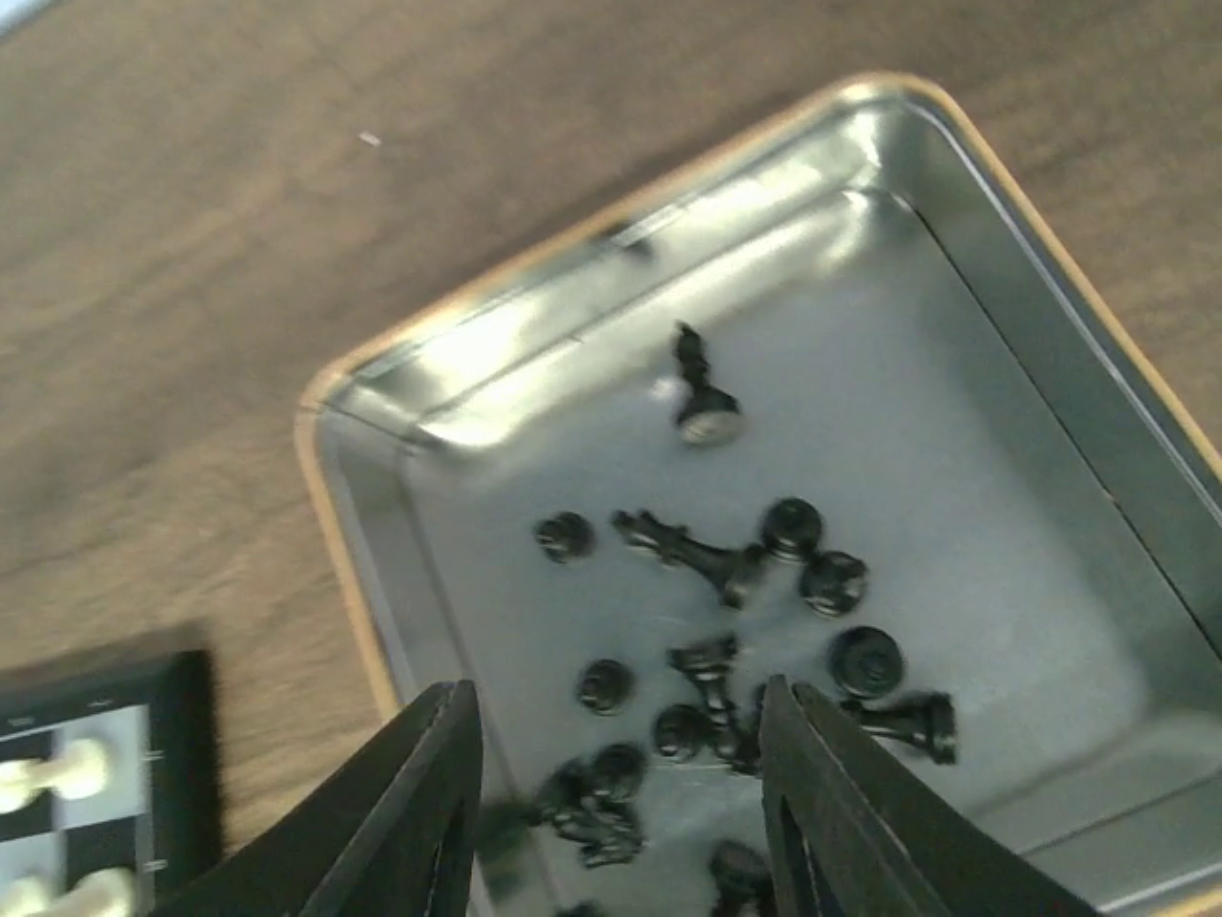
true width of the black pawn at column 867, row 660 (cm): 1.8
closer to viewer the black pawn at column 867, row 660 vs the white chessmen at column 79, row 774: black pawn
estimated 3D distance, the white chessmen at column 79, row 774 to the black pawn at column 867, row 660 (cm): 24.2
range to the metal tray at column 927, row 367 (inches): 8.3
